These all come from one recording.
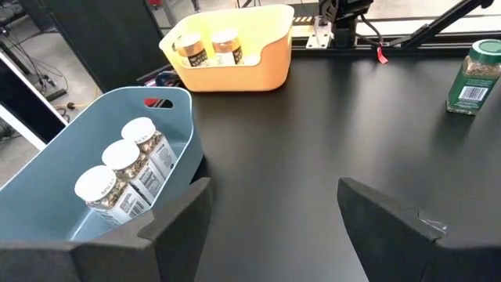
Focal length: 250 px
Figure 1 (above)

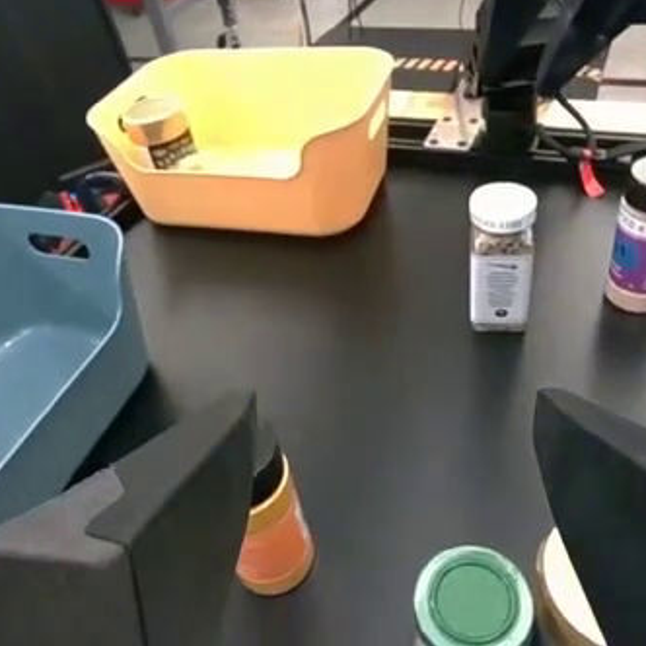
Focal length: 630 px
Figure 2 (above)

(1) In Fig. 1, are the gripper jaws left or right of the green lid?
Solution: left
